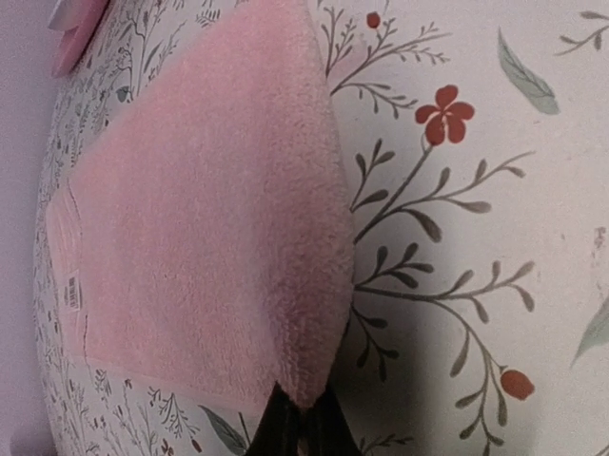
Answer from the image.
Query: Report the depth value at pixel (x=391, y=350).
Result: 87 mm
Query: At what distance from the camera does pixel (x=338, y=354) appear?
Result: 97 mm
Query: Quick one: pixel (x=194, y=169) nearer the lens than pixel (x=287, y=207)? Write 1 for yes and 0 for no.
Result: 0
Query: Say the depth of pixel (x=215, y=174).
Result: 125 mm
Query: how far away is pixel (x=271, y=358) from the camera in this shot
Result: 102 mm
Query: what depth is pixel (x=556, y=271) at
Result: 64 mm
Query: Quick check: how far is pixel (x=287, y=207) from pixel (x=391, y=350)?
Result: 55 mm
